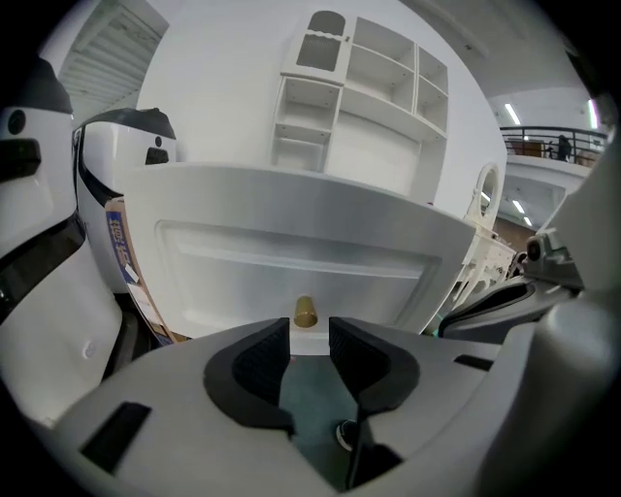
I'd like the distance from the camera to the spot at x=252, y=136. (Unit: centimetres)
Approximately 69.1 cm

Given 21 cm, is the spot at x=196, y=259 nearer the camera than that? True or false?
True

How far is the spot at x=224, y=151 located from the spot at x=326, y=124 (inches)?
Approximately 24.4 in

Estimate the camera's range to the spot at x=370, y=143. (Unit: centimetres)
Approximately 77.2 cm

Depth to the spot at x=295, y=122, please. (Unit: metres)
Approximately 0.703 m

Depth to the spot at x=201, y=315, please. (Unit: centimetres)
Approximately 13.5 cm

